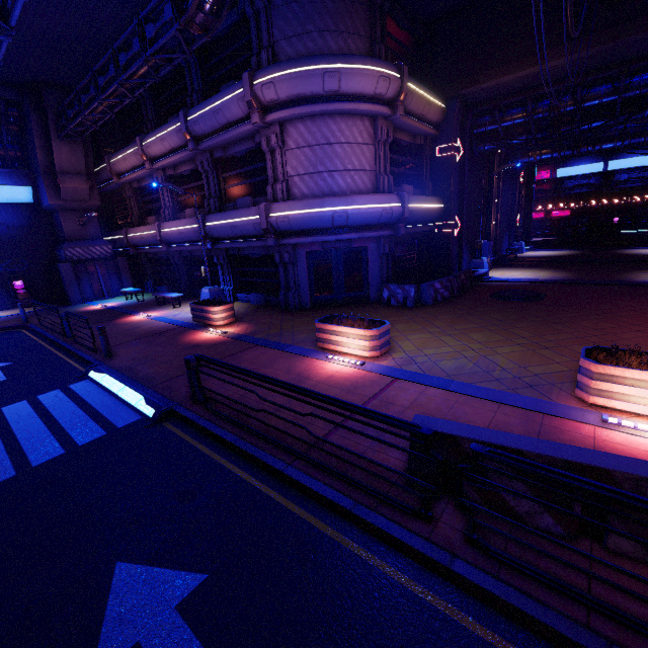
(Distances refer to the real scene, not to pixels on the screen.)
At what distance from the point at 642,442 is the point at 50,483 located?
9301mm

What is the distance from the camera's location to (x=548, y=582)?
307cm

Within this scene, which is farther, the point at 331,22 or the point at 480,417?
the point at 331,22

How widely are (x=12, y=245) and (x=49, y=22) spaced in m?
14.7

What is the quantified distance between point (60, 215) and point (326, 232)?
1969cm

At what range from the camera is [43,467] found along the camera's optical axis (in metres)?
5.73

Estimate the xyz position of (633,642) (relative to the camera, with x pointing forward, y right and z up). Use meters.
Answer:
(2.64, 2.52, -2.60)

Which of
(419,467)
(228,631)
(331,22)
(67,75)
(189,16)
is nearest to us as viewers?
(228,631)

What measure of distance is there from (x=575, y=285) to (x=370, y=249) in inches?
394

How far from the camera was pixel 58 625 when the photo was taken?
3.28 m

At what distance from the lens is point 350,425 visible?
5.86m

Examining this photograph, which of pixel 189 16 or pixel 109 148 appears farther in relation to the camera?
pixel 109 148

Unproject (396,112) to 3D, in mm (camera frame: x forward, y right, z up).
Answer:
(13016, 2908, 8480)

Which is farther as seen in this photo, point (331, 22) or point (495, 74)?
point (495, 74)

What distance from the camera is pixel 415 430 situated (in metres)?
3.54

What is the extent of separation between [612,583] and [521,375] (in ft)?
16.3

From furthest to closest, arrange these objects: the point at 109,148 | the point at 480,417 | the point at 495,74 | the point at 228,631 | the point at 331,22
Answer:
the point at 109,148 > the point at 495,74 > the point at 331,22 > the point at 480,417 > the point at 228,631

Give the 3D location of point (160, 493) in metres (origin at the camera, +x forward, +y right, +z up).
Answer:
(4.90, -2.47, -2.57)

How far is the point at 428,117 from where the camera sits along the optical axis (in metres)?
15.6

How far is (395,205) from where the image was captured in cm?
1359

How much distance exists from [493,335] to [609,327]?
3367 millimetres

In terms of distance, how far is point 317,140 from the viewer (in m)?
12.8

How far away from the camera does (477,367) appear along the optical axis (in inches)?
305
